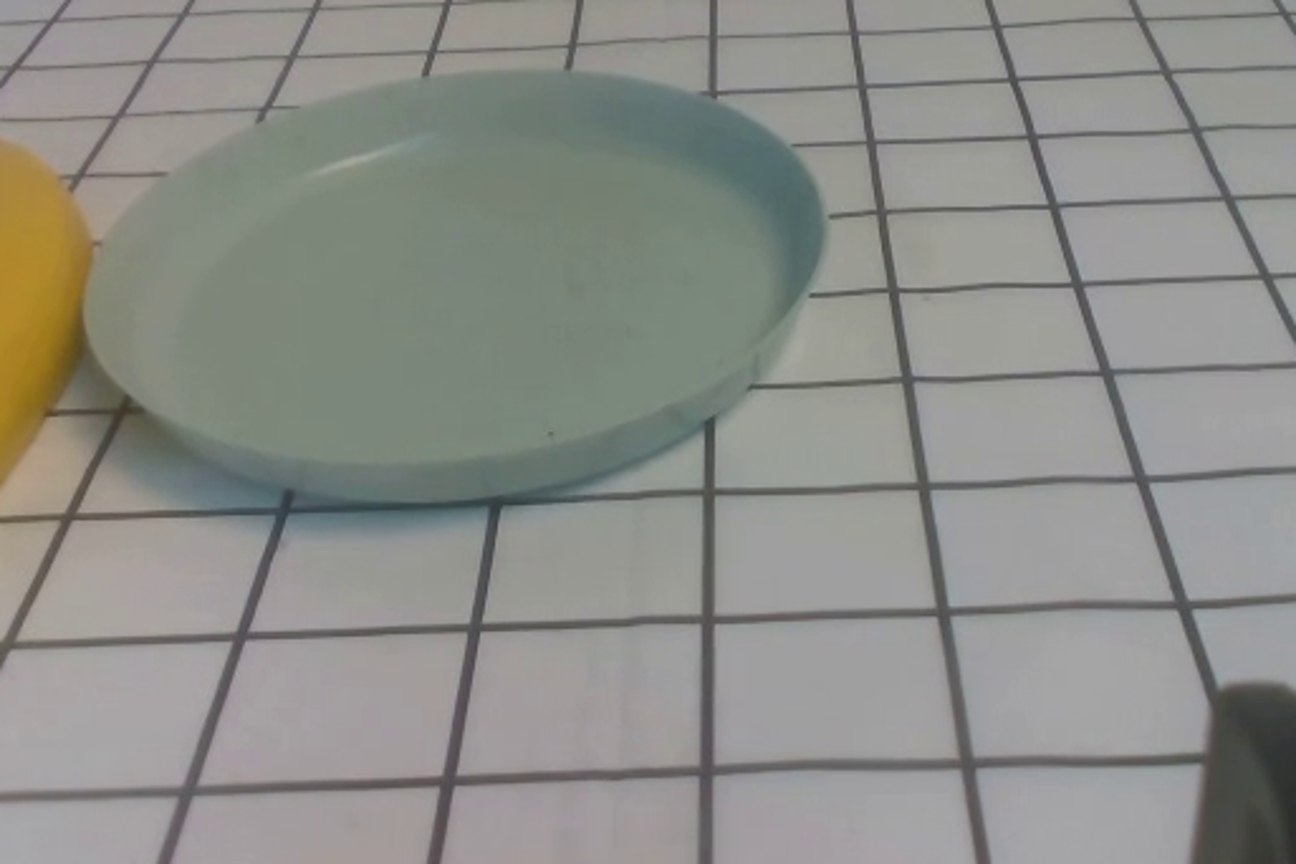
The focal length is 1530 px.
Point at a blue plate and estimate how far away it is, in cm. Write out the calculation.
Position in the image: (440, 286)
Opposite edges: (83, 306), (815, 270)
Span in the image = √((815 - 83)² + (306 - 270)²) = 733 px
Physical span ≈ 19.1 cm
Depth = focal length · physical span / span in the image = 1530 · 19.1 / 733 = 39.9 cm
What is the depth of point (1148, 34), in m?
0.543
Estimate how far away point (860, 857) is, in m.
0.281
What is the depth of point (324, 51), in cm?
56.5
